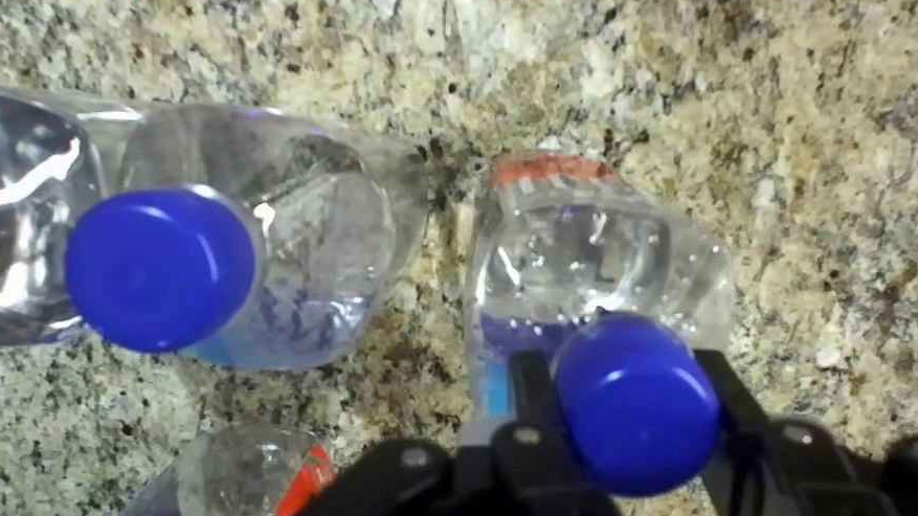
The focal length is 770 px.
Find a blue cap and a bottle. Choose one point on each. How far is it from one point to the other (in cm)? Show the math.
Blue cap: at (160, 253), depth ≈ 13.5 cm
Bottle: at (234, 261), depth ≈ 14.5 cm
Offset across the image ≈ 1.0 cm
Depth offset = 14.5 - 13.5 = 1.0 cm
Straight-line distance = √(offset across the image² + depth offset²) = √(1.0² + 1.0²) = 1.4 cm
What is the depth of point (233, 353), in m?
0.18
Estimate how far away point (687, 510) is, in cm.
34.0
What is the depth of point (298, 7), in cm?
29.5
